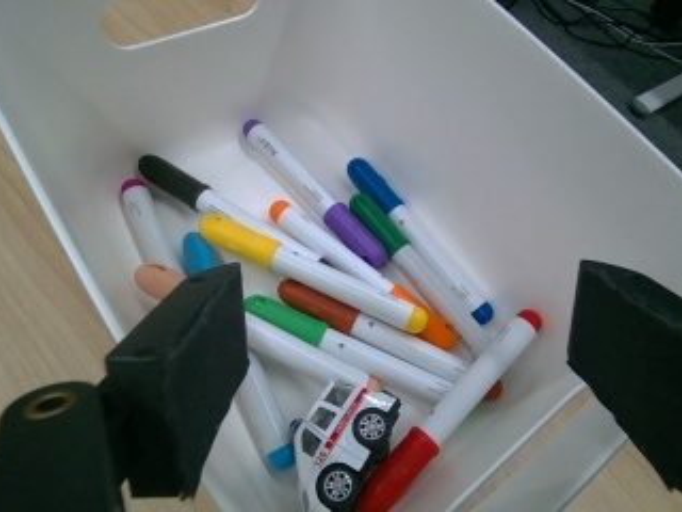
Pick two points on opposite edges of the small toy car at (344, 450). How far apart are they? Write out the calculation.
Physical size ~ 4.0 cm
Opposite edges: (294, 438), (381, 460)
Size in pixels = sqrt((381 - 294)**2 + (460 - 438)**2) = 90 px
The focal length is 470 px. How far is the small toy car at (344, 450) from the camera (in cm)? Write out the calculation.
Depth = focal length * physical size / size in pixels = 470 * 4.0 / 90 = 20.9 cm
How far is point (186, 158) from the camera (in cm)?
29.6
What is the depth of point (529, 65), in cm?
19.4
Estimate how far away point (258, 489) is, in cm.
22.2
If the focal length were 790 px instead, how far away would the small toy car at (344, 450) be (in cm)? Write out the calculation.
Depth = focal length * physical size / size in pixels = 790 * 4.0 / 90 = 35.1 cm
